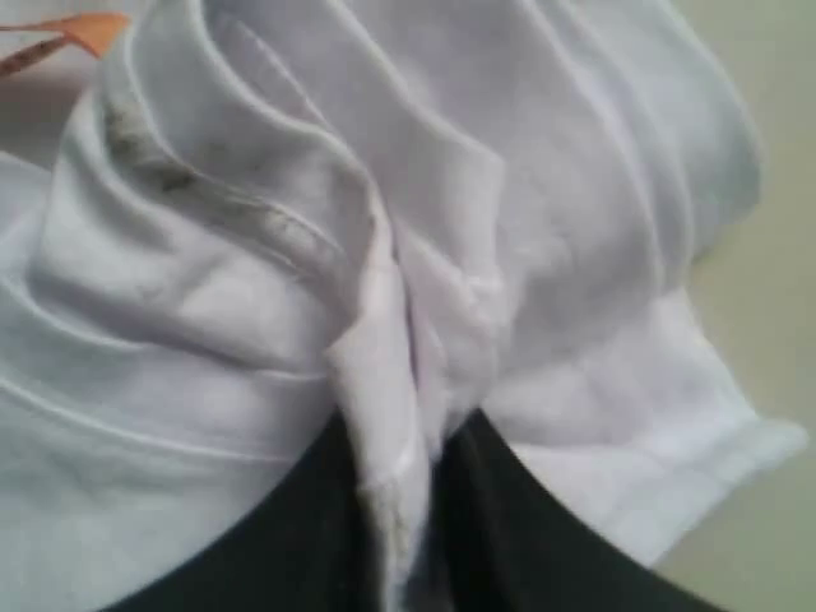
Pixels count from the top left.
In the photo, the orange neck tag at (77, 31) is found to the left of the gripper.
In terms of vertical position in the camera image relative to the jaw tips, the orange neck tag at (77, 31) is further up.
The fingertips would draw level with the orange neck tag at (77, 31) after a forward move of 0.05 metres.
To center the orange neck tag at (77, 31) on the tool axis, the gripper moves 0.07 metres to the left and 0.07 metres up.
